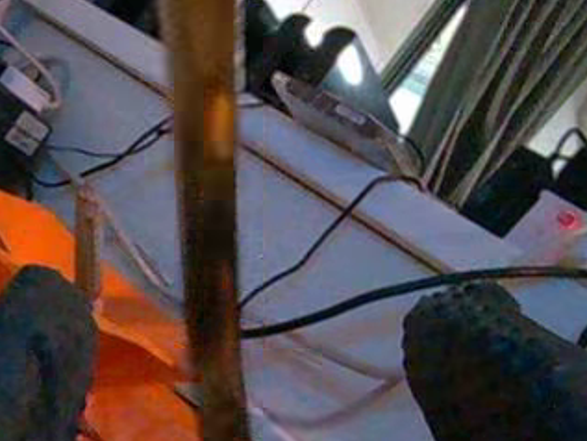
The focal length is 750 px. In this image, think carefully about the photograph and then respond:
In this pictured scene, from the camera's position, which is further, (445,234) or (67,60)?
(67,60)

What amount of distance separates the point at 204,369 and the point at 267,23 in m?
0.724

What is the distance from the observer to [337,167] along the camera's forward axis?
1.906 ft

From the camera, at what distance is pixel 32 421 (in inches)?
2.74

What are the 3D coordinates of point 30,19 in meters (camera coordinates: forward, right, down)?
(0.838, -0.304, -0.232)

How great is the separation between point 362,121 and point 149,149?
0.234 m

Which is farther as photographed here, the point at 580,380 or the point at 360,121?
the point at 360,121

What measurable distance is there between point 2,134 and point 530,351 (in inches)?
26.16

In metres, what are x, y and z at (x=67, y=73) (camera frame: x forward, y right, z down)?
(0.788, -0.244, -0.159)

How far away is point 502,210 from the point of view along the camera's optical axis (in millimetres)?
596

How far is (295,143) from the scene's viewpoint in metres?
0.608

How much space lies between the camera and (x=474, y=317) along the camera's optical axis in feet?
0.309

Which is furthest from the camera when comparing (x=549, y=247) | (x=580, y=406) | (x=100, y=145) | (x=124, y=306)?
(x=100, y=145)

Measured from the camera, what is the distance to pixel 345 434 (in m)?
0.523

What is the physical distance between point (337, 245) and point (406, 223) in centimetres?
5.4

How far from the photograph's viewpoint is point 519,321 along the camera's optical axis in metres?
0.090

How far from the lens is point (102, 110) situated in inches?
29.12

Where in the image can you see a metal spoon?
[223, 373]
